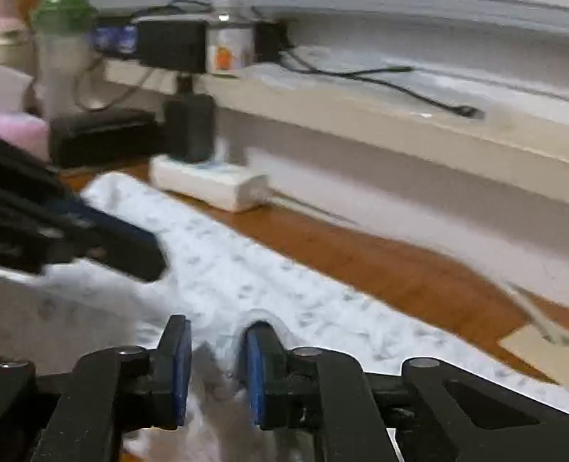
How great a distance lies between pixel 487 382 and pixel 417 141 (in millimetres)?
301

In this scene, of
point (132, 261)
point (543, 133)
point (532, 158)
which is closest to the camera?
point (132, 261)

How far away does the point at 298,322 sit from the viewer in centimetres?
30.8

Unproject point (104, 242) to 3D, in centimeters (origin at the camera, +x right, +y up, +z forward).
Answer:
(-8.0, -0.5, 22.8)

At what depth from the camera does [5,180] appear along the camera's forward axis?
23.0 centimetres

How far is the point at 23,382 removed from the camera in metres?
0.07

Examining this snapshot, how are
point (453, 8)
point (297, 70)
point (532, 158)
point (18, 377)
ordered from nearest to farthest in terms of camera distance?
point (18, 377), point (532, 158), point (453, 8), point (297, 70)

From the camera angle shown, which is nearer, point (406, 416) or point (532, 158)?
point (406, 416)

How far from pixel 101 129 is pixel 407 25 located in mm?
347

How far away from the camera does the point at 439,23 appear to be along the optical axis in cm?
43.3

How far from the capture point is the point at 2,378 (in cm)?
7.6

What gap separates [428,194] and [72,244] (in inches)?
11.76

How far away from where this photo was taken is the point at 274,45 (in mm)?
552

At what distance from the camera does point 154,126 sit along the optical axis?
61.2 cm

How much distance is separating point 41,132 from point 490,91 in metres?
0.47

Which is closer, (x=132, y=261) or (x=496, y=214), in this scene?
(x=132, y=261)

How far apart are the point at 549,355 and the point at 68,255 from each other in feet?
0.92

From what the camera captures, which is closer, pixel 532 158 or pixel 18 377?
pixel 18 377

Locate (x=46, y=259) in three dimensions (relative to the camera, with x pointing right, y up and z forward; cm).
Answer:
(-9.0, -1.1, 18.9)

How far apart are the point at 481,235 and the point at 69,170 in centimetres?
44.0

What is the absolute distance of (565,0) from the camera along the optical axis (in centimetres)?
34.8

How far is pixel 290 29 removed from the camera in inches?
22.60

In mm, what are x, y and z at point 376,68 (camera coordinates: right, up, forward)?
(90, 153, 489)
